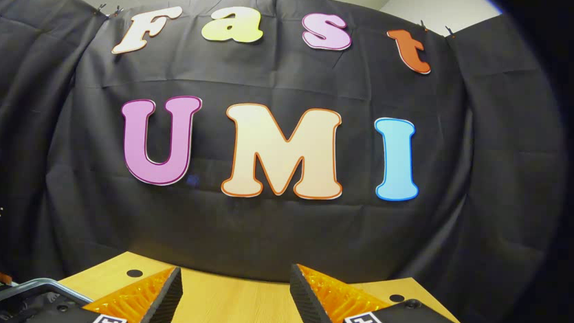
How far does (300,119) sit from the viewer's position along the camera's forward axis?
0.683 m

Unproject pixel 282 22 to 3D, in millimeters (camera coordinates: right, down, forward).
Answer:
(22, -641, 730)

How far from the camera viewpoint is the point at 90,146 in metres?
0.572

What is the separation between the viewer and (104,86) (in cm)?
59.5

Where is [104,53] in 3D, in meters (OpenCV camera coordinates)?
(-0.754, -0.574, 0.604)

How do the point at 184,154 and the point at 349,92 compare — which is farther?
the point at 349,92

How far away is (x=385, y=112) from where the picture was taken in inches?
28.22

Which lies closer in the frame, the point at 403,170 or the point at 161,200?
the point at 161,200

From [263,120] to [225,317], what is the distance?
0.651 metres

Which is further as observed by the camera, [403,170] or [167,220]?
[403,170]

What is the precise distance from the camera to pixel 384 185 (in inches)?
26.75

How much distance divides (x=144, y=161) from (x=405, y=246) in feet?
3.212

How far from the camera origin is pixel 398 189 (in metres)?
0.681

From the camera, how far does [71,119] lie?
21.87 inches

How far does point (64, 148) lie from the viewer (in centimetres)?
53.6

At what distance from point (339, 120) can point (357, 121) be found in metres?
0.066

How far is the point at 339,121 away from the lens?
702 mm

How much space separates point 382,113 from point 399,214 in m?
0.391

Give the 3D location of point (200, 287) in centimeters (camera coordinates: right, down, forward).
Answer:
(-24.6, 44.4, 53.4)

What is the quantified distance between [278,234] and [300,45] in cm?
75.8

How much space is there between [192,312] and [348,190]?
0.607 metres
